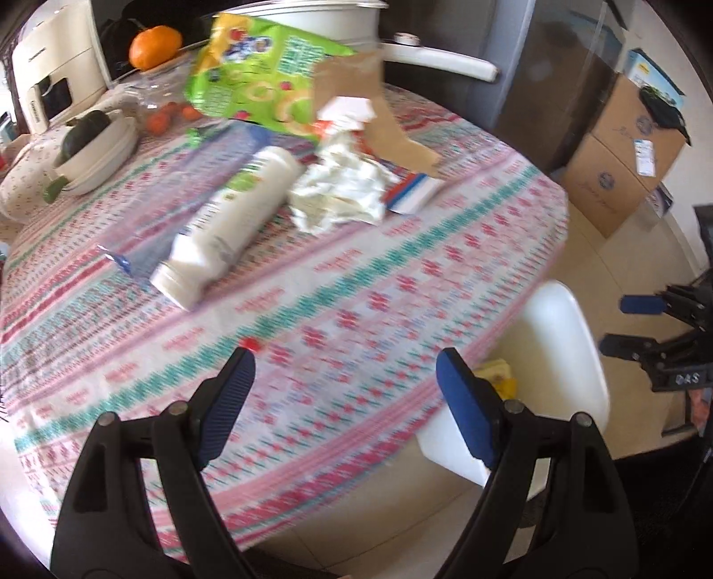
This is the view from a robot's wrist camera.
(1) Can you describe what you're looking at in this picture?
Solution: I'm looking past my dark gripper fingers at a table covered with a colourful patterned cloth, with a bottle, packaging and crumpled paper on it, and a white bin and cardboard boxes on the tiled floor beyond.
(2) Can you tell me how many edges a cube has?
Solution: Twelve edges.
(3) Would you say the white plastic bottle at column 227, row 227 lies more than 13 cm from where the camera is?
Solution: yes
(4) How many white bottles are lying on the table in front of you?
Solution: There is one white bottle lying on the table.
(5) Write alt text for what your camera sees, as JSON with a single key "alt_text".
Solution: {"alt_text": "A robot gripper faces a table with a striped, patterned cloth, holding a bottle, crumpled paper, a piece of cardboard and a green snack bag, with a white bin on the floor beside it."}
